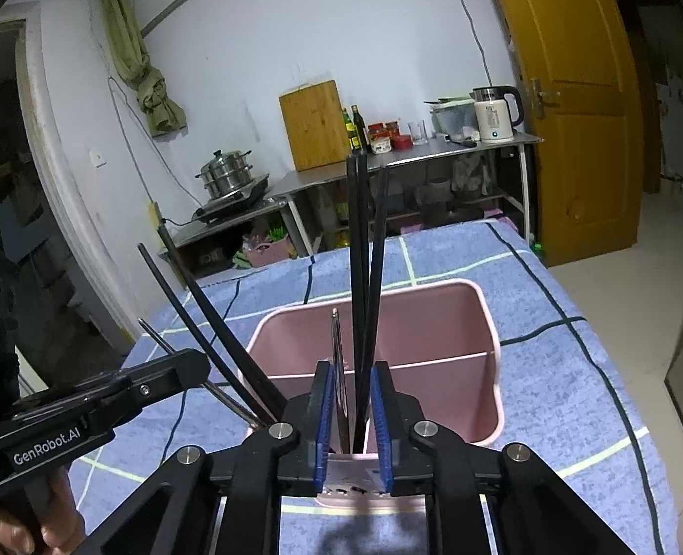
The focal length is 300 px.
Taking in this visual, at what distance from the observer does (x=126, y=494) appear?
229 mm

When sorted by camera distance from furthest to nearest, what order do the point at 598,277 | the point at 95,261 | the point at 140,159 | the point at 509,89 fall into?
the point at 140,159, the point at 598,277, the point at 95,261, the point at 509,89

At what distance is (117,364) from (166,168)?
4.800 ft

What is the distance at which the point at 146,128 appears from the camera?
1284 millimetres

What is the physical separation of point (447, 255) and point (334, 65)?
1.34 m

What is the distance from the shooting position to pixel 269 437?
7.2cm

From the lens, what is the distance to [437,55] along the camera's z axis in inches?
46.38

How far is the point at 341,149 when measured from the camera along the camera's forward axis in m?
1.42

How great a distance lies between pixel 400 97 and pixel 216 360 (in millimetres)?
1557

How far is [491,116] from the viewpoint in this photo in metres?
0.94

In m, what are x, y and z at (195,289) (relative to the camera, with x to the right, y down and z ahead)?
(-0.083, 0.006, 0.160)

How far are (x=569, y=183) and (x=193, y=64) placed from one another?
206.9 centimetres

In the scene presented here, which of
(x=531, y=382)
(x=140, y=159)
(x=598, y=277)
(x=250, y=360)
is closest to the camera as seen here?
(x=250, y=360)

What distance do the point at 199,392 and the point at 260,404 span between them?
0.24 metres

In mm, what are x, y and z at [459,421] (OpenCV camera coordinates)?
(81, 97, 179)

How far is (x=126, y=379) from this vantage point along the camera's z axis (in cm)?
10.3

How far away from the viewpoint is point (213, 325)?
16.3 cm

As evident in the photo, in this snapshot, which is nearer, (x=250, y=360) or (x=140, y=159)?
(x=250, y=360)

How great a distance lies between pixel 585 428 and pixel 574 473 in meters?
0.04

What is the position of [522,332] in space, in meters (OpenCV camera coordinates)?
(0.195, 0.056, 0.281)

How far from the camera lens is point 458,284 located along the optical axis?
7.04 inches

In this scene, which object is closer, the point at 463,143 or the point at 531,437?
the point at 531,437

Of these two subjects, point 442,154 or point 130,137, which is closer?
point 442,154
